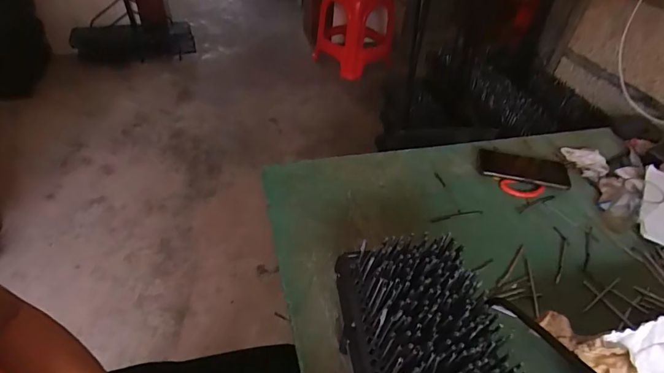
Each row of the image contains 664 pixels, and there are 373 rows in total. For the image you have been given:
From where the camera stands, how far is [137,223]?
1.449m

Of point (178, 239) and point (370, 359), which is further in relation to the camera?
point (178, 239)

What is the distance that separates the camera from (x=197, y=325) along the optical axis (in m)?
1.194

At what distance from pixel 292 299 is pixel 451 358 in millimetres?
248

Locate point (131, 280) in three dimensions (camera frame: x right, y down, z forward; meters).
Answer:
(-0.652, 0.304, 1.258)

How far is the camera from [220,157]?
1.839m

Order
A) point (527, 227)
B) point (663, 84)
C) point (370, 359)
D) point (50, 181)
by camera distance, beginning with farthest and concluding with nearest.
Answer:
1. point (50, 181)
2. point (663, 84)
3. point (527, 227)
4. point (370, 359)

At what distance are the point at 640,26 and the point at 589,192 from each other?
2.058 ft

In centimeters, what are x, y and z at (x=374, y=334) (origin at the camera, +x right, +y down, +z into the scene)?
(4.4, 15.2, 39.9)

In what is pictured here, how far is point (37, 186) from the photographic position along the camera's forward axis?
1.635m

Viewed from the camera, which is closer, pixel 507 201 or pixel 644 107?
pixel 507 201

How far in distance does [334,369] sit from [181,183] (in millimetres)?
1327

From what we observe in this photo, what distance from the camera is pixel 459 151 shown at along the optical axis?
789 millimetres

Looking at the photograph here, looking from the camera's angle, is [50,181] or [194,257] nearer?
[194,257]

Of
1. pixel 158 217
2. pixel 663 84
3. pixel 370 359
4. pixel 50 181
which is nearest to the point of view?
pixel 370 359

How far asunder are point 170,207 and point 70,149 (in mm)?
721

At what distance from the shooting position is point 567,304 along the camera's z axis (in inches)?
21.40

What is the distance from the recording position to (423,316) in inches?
14.76

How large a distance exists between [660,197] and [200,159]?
5.527ft

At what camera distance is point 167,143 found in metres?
1.879

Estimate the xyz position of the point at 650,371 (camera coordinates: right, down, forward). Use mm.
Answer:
(377, 219, 459)

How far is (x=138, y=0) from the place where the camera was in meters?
2.458

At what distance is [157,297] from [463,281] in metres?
1.097
